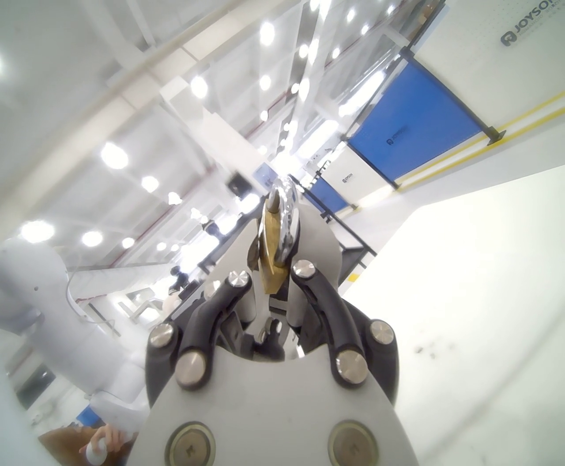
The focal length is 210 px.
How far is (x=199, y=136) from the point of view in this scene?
289.9 cm

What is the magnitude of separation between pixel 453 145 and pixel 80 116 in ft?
13.185

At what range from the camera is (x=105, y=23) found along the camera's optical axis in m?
1.829

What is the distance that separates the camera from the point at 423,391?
243 millimetres

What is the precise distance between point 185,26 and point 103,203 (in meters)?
2.803

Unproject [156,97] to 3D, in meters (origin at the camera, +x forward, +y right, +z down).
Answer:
(2.381, -1.405, -1.466)

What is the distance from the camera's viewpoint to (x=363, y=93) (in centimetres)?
499.3

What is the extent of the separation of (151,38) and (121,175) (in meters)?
1.904

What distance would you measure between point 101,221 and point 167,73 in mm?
2694

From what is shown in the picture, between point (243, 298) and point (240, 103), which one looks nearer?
point (243, 298)

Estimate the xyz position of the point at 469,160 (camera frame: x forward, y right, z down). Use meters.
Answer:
(1.913, 1.823, -0.606)

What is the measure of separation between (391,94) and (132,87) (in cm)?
287.6

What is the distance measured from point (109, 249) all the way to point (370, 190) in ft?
16.885

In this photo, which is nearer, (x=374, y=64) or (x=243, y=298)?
(x=243, y=298)

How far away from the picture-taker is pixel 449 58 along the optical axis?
5.189 ft

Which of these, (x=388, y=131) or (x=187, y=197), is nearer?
(x=388, y=131)

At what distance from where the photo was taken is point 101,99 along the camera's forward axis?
221.0 centimetres

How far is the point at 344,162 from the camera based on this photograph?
11.847ft

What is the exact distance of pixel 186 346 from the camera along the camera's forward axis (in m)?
0.065

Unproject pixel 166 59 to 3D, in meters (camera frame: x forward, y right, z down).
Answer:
(2.388, -1.315, -1.933)

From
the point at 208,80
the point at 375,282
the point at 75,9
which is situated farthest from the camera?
the point at 208,80

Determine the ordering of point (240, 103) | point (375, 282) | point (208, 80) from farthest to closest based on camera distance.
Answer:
point (240, 103)
point (208, 80)
point (375, 282)

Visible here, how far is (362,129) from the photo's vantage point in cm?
285.2
